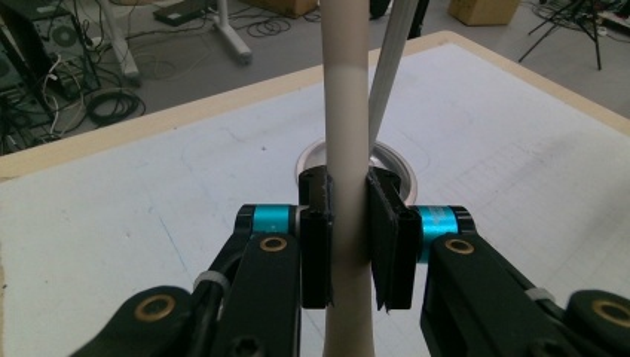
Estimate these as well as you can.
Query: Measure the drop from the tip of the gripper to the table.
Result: approximately 19.8 cm
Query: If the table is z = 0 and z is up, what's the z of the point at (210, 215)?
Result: approximately 0.0 cm
